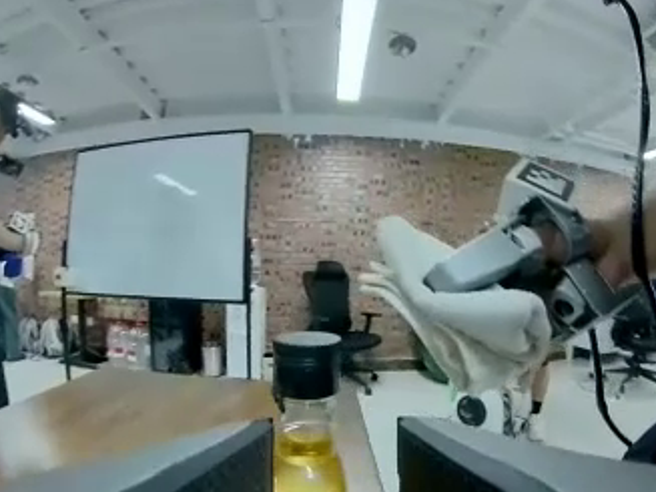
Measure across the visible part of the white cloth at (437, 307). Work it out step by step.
Real size: about 15.1 cm
Endpoints: (371, 269), (538, 365)
Size in pixels = sqrt((538 - 371)^2 + (365 - 269)^2) = 193 px
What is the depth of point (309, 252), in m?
3.095
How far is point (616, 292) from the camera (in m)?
0.186
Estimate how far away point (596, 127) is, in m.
2.722
